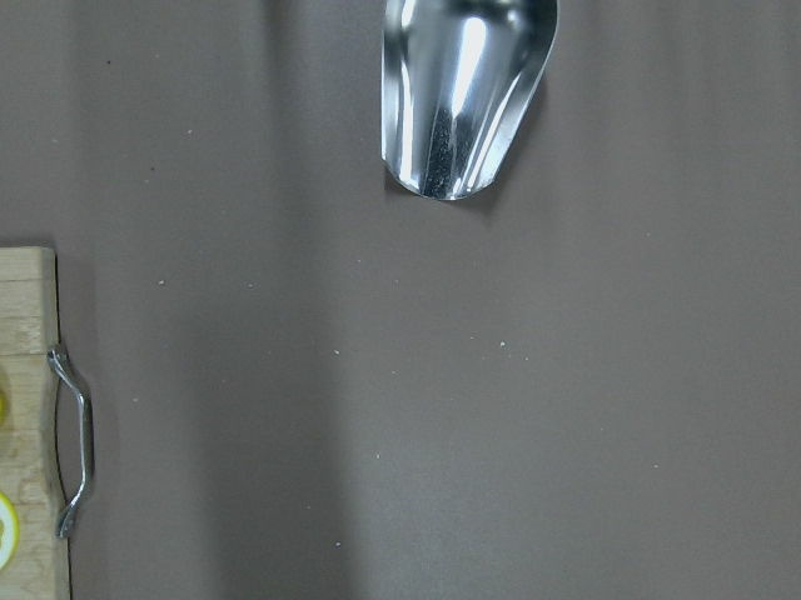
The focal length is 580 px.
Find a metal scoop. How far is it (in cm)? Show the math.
Location: (463, 59)
Endpoints: (383, 100), (530, 100)
Apparent span = 530 - 383 = 147 px
Physical span ≈ 8.5 cm
Depth = focal length × physical span / apparent span = 580 × 8.5 / 147 = 33.5 cm
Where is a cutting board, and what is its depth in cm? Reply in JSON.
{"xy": [38, 571], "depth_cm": 35.1}
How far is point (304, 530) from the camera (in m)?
0.365
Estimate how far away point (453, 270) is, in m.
0.365
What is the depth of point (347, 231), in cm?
36.5
